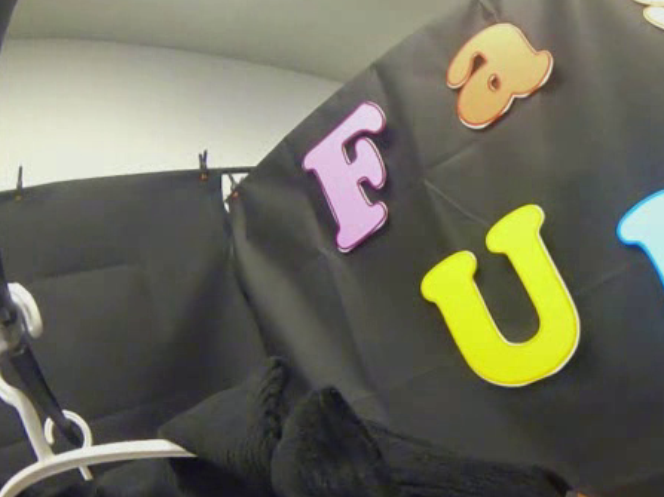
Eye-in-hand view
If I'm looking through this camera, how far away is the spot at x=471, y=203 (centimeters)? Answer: 87cm.
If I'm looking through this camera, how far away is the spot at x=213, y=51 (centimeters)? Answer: 271cm.
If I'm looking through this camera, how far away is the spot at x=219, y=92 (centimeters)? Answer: 280cm.
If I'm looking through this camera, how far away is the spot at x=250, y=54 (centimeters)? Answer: 282cm.
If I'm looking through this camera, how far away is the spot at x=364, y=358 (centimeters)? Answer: 100cm.
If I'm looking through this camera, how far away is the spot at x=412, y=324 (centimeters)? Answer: 92cm.
